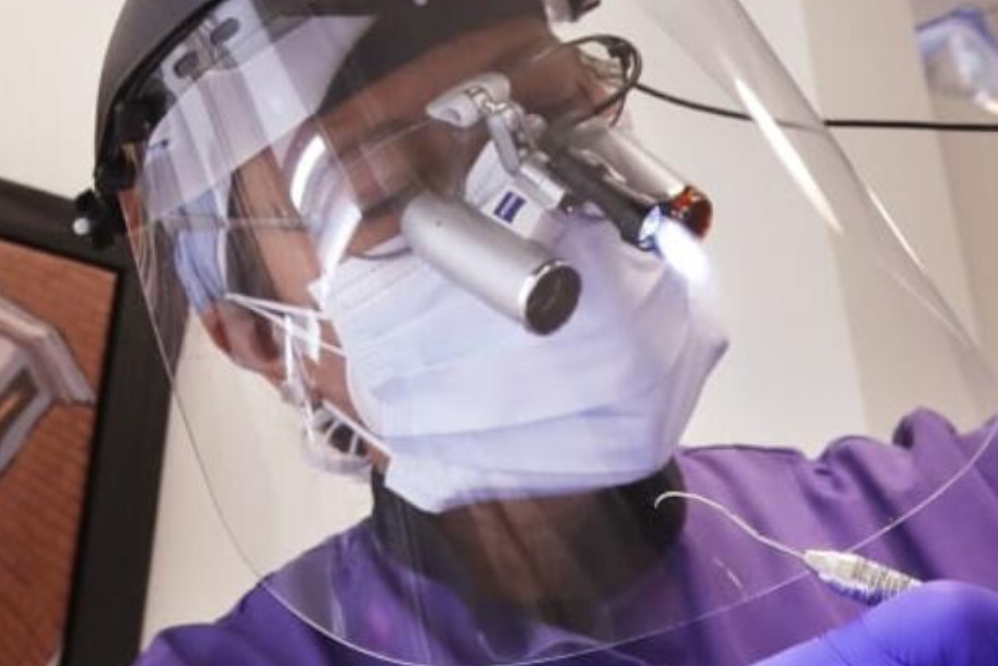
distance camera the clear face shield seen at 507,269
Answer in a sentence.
It's 58.9 centimeters away.

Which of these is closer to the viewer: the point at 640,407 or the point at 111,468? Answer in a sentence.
The point at 640,407 is nearer the lens.

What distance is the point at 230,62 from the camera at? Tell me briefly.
Approximately 60.1 centimeters.

